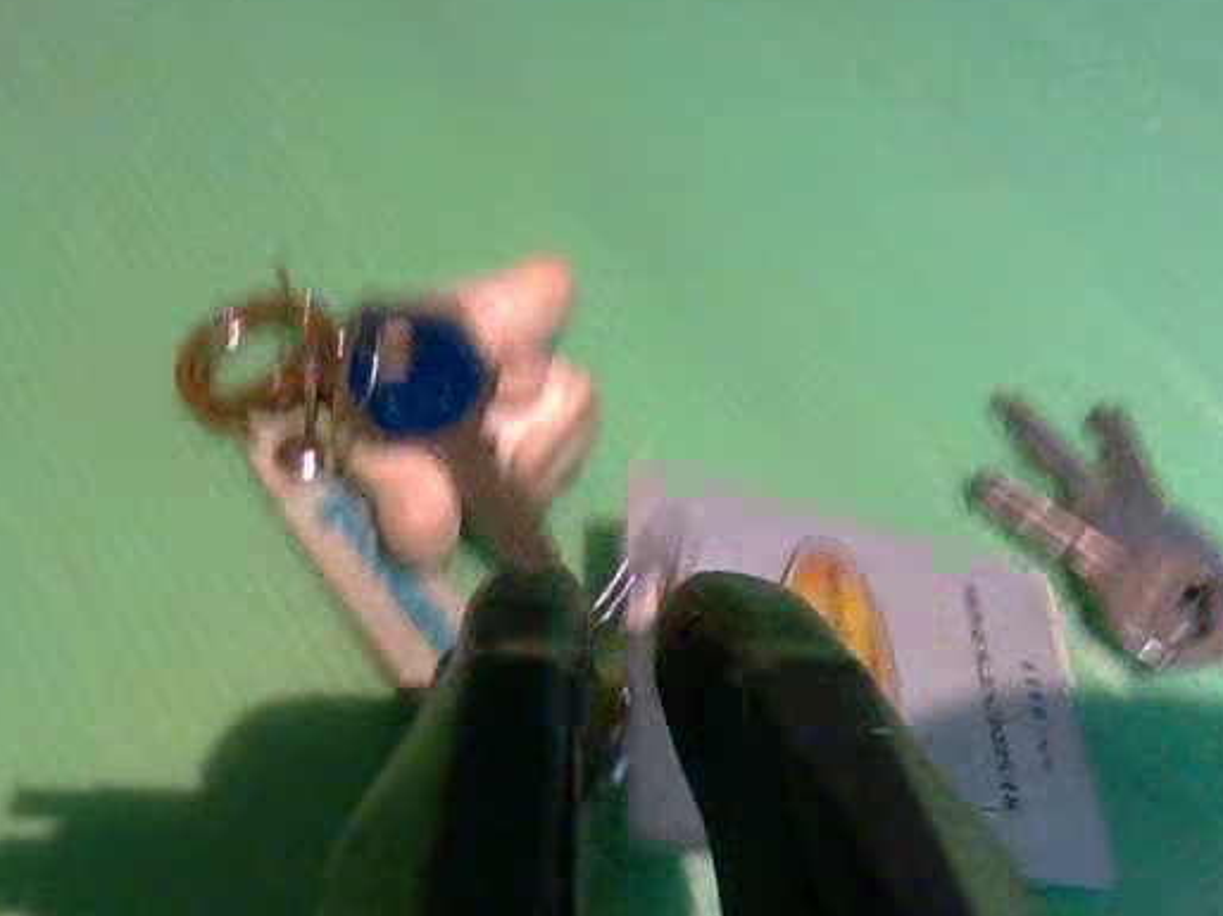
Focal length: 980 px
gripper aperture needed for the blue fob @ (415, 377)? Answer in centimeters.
About 1.9cm
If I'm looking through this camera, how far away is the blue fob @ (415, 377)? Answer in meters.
About 0.129m
